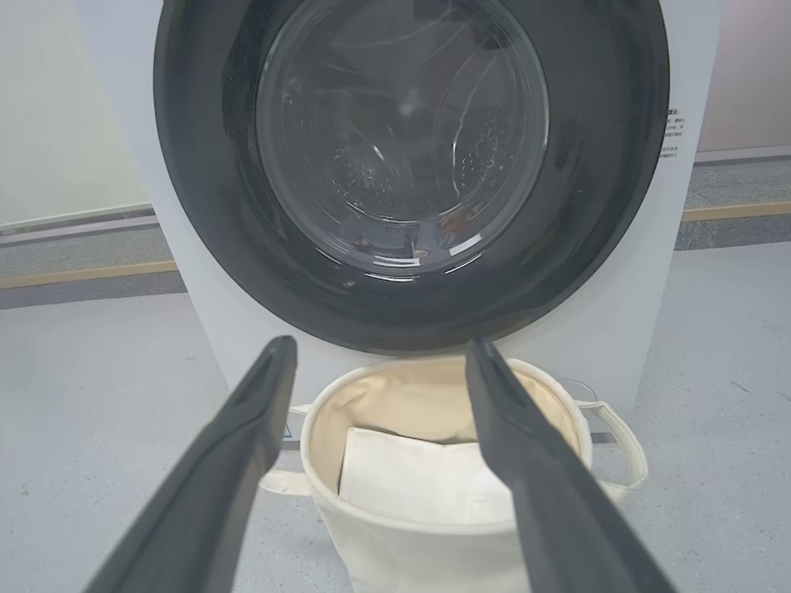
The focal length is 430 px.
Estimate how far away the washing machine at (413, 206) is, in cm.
48.5
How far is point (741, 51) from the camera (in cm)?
111.3
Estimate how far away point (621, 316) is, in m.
0.538
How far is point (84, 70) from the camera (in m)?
1.289
